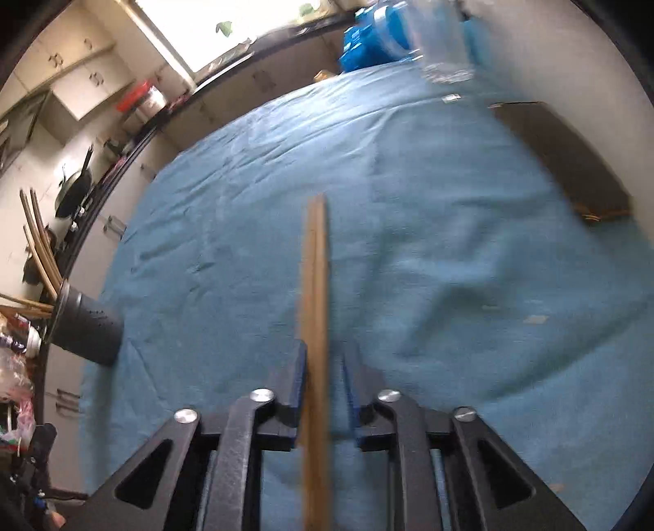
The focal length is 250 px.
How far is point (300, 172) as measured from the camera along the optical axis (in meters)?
0.223

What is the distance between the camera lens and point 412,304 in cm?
13.0

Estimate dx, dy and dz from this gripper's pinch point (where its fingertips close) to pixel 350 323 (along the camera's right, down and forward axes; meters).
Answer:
(0.015, -0.013, 0.010)

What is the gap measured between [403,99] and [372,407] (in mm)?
314

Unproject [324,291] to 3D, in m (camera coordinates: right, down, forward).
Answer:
(0.002, 0.006, 0.150)

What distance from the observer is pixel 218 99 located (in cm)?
103.0

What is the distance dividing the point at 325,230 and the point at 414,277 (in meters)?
0.072

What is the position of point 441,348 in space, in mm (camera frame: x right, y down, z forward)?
(60, 33, 113)

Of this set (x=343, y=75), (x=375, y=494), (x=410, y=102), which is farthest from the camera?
(x=343, y=75)

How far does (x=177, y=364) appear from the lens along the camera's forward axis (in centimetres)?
17.5

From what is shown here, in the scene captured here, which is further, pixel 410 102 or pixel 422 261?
pixel 410 102

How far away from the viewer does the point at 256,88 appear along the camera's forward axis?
3.298 ft

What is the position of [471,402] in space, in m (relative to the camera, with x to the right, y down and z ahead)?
(0.072, 0.058, 0.094)

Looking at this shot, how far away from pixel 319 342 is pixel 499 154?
0.202 metres

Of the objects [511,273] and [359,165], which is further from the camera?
[359,165]

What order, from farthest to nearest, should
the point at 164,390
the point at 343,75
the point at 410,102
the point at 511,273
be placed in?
the point at 343,75
the point at 410,102
the point at 164,390
the point at 511,273

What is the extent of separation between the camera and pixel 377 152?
0.647 ft

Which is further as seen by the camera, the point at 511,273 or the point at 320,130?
the point at 320,130

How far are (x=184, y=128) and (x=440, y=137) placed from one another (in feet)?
5.162

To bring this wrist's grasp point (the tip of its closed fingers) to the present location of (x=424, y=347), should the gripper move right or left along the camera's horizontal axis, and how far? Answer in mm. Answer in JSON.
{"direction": "right", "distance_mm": 51}

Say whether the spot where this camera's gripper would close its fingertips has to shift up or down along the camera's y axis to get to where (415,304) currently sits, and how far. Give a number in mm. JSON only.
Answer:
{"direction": "up", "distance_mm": 24}

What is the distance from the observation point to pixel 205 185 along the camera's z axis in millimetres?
301

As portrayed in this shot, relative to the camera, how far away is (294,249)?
18.0cm

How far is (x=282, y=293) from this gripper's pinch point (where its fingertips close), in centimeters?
5.4

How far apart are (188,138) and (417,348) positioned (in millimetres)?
1691

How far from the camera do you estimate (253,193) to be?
0.779 ft

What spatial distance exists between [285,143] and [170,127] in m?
1.459
